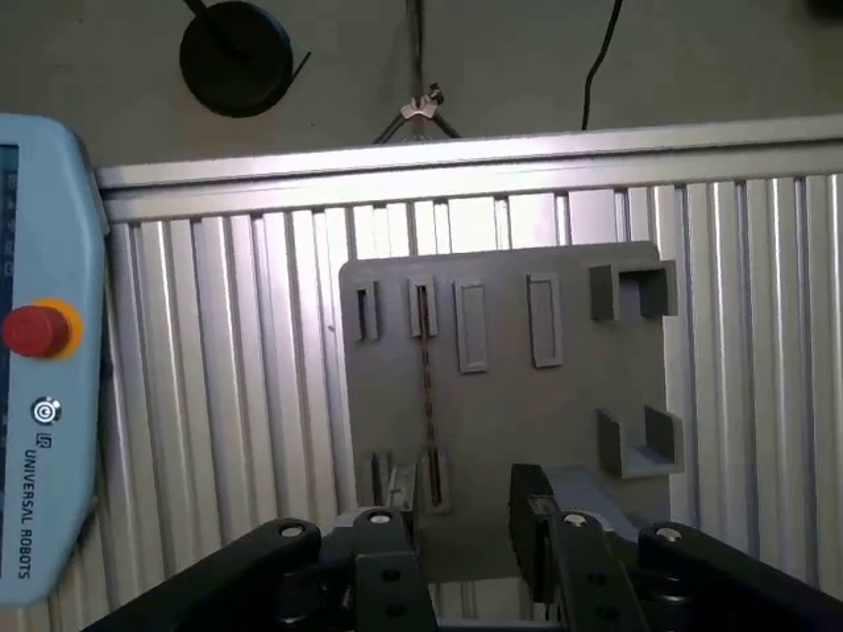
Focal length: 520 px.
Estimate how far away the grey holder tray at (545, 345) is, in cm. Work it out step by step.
Physical size ≈ 20.3 cm
Edges: (351, 424), (662, 403)
Size in pixels = √((662 − 351)² + (424 − 403)²) = 312 px
Depth = focal length × physical size ÷ size in pixels = 520 × 20.3 ÷ 312 = 33.8 cm
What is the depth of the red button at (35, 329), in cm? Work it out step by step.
Physical size ≈ 2.9 cm
Edges: (35, 306), (35, 357)
Size in pixels = 357 − 306 = 51 px
Depth = focal length × physical size ÷ size in pixels = 520 × 2.9 ÷ 51 = 29.6 cm
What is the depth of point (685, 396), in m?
0.346
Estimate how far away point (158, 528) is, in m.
0.342
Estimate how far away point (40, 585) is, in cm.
31.4
